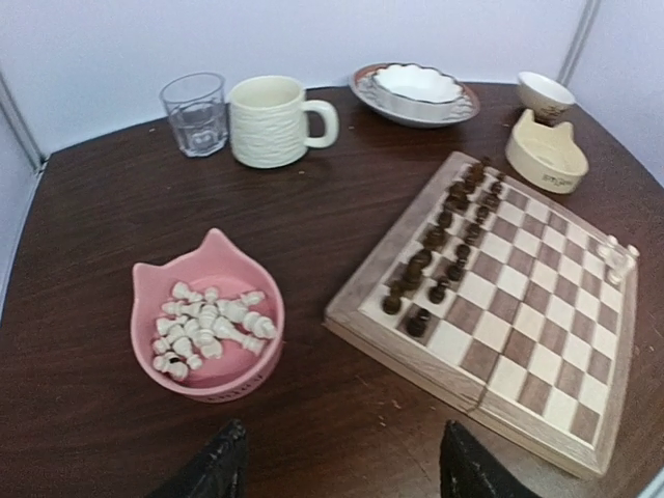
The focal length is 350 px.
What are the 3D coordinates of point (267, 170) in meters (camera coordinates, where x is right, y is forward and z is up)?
(-0.092, 0.416, 0.110)

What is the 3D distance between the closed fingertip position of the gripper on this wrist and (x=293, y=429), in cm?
17.6

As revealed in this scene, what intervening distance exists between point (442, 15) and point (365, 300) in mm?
567

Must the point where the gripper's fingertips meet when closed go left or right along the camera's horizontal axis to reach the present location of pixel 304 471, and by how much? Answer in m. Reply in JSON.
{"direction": "left", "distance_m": 0.029}

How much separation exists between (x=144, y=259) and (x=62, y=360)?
0.137m

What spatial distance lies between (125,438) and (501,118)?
693mm

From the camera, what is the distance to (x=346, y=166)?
1.404 ft

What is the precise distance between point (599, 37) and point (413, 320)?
87.3 centimetres

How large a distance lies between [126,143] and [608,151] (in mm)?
874

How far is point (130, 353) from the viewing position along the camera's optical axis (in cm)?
26.9

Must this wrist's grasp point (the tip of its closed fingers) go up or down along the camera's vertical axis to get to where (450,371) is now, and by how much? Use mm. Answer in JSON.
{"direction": "down", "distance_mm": 35}

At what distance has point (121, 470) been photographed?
208 millimetres

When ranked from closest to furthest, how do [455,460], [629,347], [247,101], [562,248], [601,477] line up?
[455,460], [601,477], [629,347], [562,248], [247,101]

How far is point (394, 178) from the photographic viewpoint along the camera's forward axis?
420mm

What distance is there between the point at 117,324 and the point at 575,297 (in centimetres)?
45.3

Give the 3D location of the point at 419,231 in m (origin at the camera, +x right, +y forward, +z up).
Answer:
(0.077, 0.338, 0.027)

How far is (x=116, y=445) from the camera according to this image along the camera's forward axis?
219mm

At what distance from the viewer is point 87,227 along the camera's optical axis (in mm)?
350

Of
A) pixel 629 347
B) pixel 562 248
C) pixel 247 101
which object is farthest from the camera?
pixel 247 101

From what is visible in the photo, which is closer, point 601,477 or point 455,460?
point 455,460

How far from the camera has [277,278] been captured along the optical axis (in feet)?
1.071

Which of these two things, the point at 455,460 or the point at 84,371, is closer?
the point at 455,460

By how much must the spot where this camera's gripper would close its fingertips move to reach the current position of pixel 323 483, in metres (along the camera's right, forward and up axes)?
(-0.015, 0.129, -0.113)

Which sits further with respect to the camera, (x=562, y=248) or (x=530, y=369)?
(x=562, y=248)

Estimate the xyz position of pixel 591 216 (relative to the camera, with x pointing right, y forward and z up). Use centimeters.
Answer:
(36.2, 41.5, 6.2)

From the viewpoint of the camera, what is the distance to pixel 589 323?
0.284m

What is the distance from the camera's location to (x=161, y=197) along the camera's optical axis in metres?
0.383
